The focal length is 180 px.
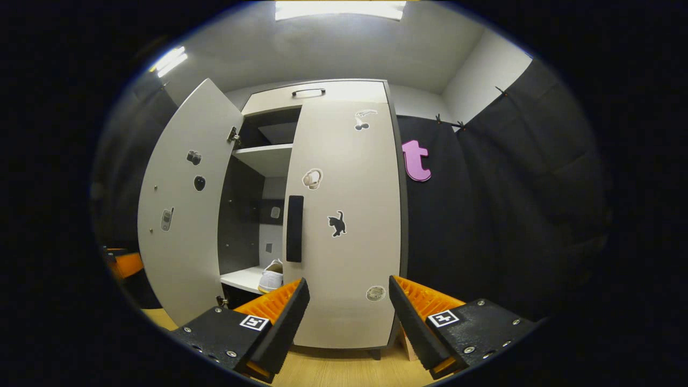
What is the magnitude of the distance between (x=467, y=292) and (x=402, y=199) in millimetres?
858

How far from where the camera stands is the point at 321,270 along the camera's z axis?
0.33 metres

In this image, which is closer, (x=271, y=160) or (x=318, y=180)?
(x=318, y=180)

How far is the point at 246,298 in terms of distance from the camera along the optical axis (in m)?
0.45

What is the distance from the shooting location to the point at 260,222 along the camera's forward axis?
677 mm

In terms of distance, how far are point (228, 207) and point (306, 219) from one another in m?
0.31

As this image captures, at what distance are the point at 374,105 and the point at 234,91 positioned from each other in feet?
8.17

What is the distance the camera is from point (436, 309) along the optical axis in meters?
0.07

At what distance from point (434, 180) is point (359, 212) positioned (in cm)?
69.5

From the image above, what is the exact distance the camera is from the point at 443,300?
8.1 centimetres

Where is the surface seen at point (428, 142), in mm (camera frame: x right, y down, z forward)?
(527, -394, 932)

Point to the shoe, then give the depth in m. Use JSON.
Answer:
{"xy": [272, 277], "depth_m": 0.365}

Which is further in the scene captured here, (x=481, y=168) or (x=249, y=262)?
(x=481, y=168)

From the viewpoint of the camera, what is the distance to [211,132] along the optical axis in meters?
0.33

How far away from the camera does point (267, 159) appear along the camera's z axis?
527 mm

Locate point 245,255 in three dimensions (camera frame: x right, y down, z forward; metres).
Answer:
(-0.377, 0.248, 0.537)

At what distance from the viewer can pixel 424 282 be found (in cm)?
71.4

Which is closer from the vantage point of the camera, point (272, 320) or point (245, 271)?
point (272, 320)
